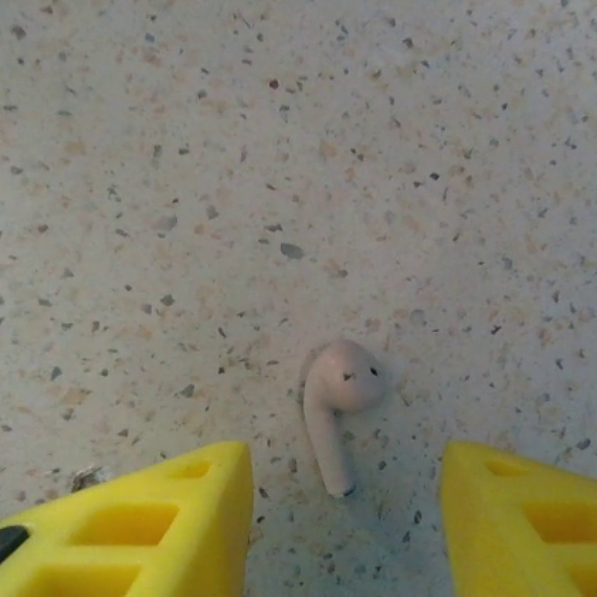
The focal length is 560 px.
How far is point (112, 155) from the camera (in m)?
0.123
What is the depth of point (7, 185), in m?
0.117
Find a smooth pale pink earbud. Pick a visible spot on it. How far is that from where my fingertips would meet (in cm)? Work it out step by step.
Where the fingertips would meet: pixel (346, 468), depth ≈ 9.3 cm
Smooth pale pink earbud: pixel (346, 383), depth ≈ 11.9 cm
Ahead = object depth - fingertip depth = 11.9 - 9.3 = 2.6 cm
Right of the fingertips ≈ 0.0 cm
Down from the fingertips ≈ -0.9 cm
Total distance = √(ahead² + right² + down²) = √(2.6² + 0.0² + (-0.9)²) = 2.8 cm
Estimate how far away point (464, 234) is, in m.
0.140
